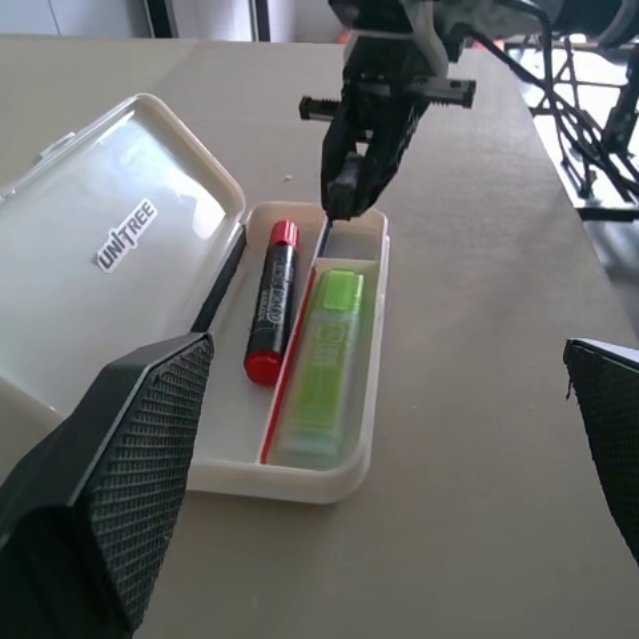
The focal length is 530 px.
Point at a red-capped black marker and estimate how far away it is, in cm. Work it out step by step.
Position in the image: (270, 325)
Edges: (257, 298), (291, 305)
Size in pixels = sqrt((291 - 257)**2 + (305 - 298)**2) = 35 px
Real size ~ 1.7 cm
Distance from the camera = focal length * real size / size in pixels = 530 * 1.7 / 35 = 25.7 cm
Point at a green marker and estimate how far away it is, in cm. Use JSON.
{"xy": [312, 429], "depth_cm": 20.0}
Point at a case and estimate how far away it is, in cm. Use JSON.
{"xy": [123, 246], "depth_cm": 23.9}
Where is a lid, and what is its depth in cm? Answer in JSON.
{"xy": [91, 262], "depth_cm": 22.1}
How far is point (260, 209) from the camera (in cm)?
32.8
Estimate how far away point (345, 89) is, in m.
0.27
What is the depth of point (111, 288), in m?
0.22
